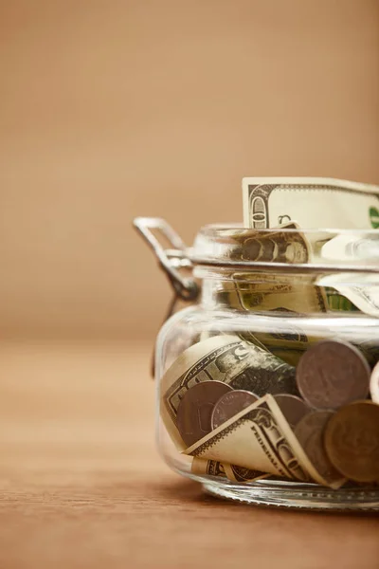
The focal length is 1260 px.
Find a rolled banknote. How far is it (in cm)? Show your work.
Position in the image: (259, 444)
Edges: (209, 432), (342, 482)
Apparent span = sqrt((342 - 209)**2 + (482 - 432)**2) = 142 px
Real span ~ 4.4 cm
Distance = focal length * real span / apparent span = 1260 * 4.4 / 142 = 39.0 cm
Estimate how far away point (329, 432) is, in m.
0.39
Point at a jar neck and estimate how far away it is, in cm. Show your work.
Position in the image: (272, 294)
Edges: (202, 288), (351, 302)
Apparent span = sqrt((351 - 202)**2 + (302 - 288)**2) = 150 px
Real span ~ 5.0 cm
Distance = focal length * real span / apparent span = 1260 * 5.0 / 150 = 42.0 cm
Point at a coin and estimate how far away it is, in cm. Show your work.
Position in the image: (333, 375)
Edges: (297, 379), (369, 370)
Apparent span = sqrt((369 - 297)**2 + (379 - 370)**2) = 73 px
Real span ~ 2.2 cm
Distance = focal length * real span / apparent span = 1260 * 2.2 / 73 = 38.0 cm
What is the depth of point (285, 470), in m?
0.40
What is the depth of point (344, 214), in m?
0.47
